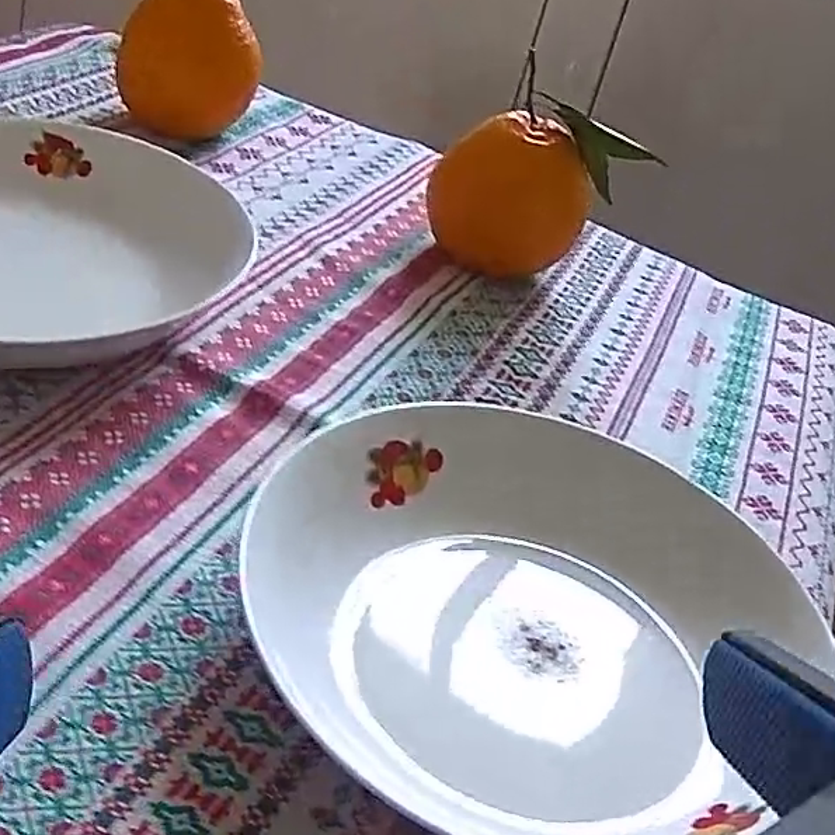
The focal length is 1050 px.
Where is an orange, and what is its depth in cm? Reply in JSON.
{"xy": [184, 44], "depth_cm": 52.9}
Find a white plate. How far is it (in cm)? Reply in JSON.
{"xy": [489, 606], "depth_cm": 31.5}
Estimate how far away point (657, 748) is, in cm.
27.6
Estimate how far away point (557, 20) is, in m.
1.120
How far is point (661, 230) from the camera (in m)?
1.175
